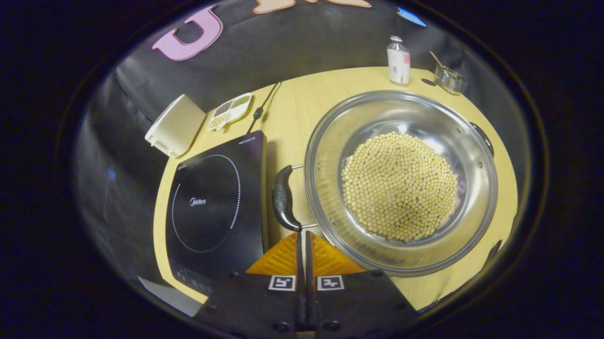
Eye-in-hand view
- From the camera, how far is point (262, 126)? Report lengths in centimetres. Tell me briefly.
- Somewhere near 35.2 centimeters.
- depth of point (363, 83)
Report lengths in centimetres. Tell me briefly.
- It's about 34.0 centimeters away.
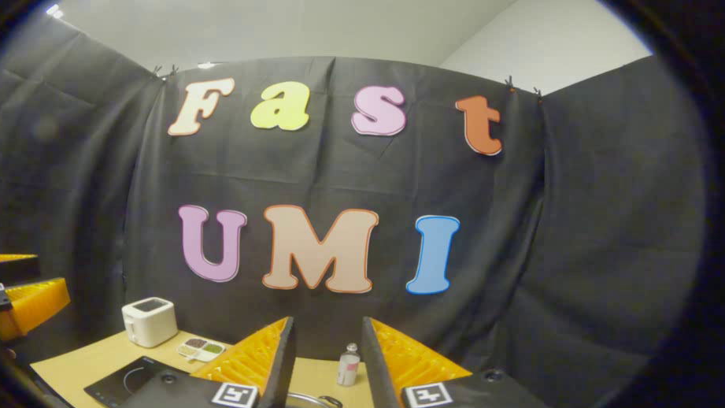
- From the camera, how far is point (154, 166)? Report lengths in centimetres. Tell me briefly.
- Somewhere near 55.5 centimeters.
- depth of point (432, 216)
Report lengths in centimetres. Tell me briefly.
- It's about 60.3 centimeters away.
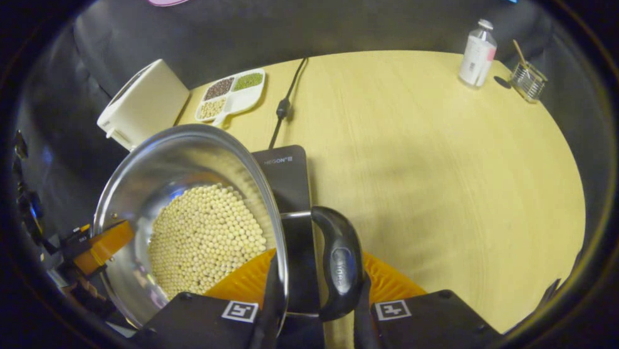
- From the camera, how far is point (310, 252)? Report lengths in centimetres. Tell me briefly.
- Somewhere near 16.1 centimeters.
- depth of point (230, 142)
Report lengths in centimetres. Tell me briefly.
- It's about 14.7 centimeters away.
